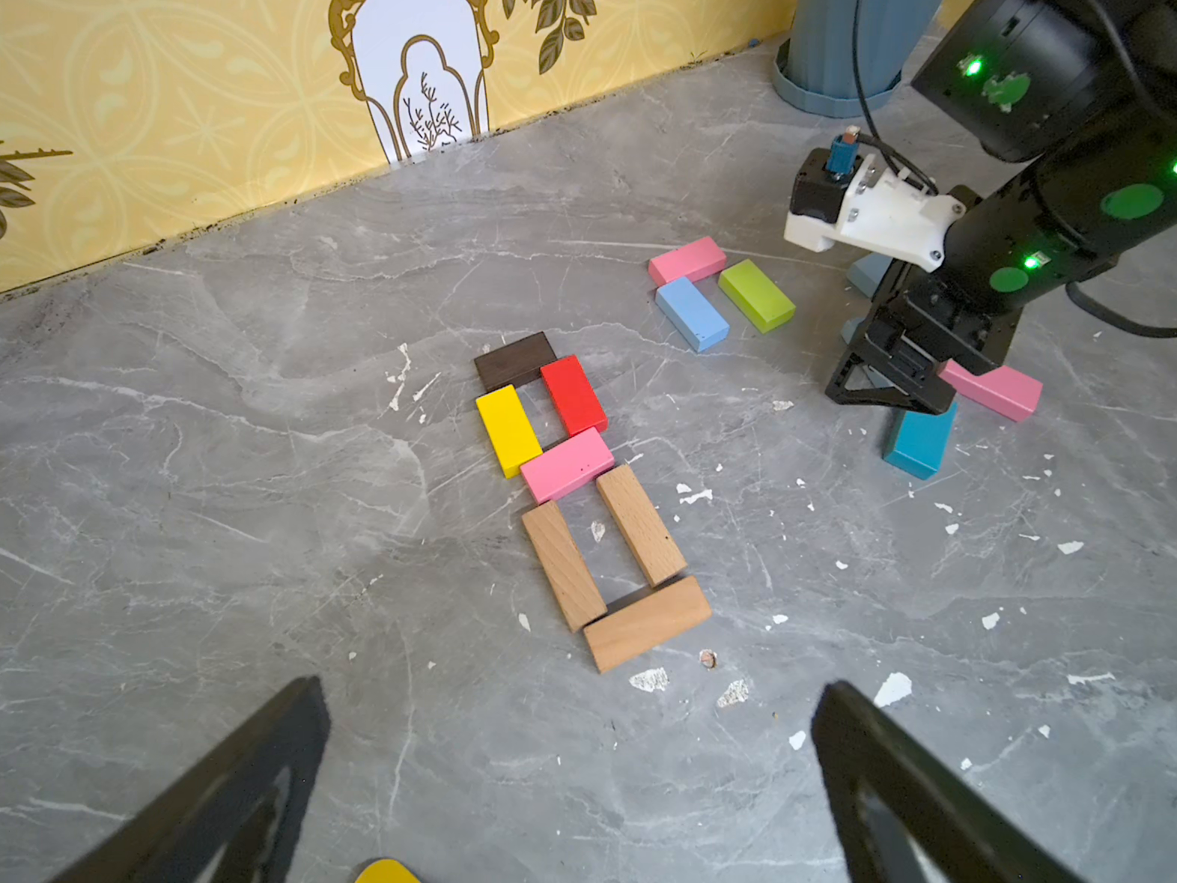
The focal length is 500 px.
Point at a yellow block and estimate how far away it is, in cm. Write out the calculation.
Pixel: (504, 416)
Edges: (494, 392), (523, 464)
Size in the image = √((523 - 494)² + (464 - 392)²) = 78 px
True size ≈ 5.8 cm
Distance = focal length · true size / size in the image = 500 · 5.8 / 78 = 37.2 cm
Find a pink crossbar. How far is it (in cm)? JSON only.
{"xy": [1008, 392], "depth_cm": 35.5}
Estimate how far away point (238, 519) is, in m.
0.352
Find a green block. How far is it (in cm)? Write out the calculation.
Pixel: (753, 292)
Edges: (729, 267), (782, 323)
Size in the image = √((782 - 729)² + (323 - 267)²) = 77 px
True size ≈ 6.2 cm
Distance = focal length · true size / size in the image = 500 · 6.2 / 77 = 40.3 cm
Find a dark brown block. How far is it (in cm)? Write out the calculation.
Pixel: (514, 364)
Edges: (480, 379), (552, 349)
Size in the image = √((552 - 480)² + (379 - 349)²) = 78 px
True size ≈ 6.0 cm
Distance = focal length · true size / size in the image = 500 · 6.0 / 78 = 38.5 cm
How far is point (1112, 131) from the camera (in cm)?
18.4
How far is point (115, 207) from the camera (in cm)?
47.5
